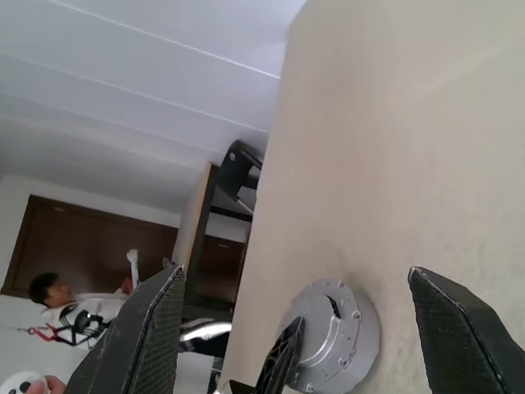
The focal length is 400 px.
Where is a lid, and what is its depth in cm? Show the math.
Position in the image: (338, 327)
Edges: (303, 393), (351, 290)
Apparent size = sqrt((351 - 303)**2 + (393 - 290)**2) = 114 px
Actual size ~ 8.7 cm
Depth = focal length * actual size / apparent size = 400 * 8.7 / 114 = 30.5 cm
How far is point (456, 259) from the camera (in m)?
0.250
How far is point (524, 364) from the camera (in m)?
0.070
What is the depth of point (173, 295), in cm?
9.4
